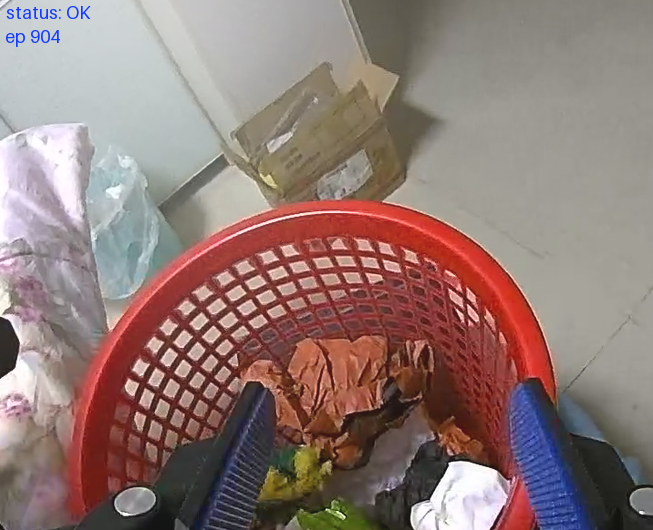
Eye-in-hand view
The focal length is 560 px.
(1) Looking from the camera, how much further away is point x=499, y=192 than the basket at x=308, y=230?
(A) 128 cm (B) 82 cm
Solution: (B)
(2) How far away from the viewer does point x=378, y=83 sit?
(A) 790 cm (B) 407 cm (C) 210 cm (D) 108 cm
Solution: (D)
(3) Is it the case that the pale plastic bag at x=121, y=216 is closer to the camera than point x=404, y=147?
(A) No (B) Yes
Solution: (B)
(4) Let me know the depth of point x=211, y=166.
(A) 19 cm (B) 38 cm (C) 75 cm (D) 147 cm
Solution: (D)
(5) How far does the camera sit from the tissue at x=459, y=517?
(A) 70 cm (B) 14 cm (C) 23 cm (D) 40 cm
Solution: (C)
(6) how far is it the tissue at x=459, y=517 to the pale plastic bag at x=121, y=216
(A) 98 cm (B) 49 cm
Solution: (A)
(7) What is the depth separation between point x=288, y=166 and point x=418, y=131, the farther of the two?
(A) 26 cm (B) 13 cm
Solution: (A)
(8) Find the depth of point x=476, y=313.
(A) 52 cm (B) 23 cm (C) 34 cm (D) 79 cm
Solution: (B)
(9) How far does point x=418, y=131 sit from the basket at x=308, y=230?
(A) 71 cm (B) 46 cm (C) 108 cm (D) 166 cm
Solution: (C)
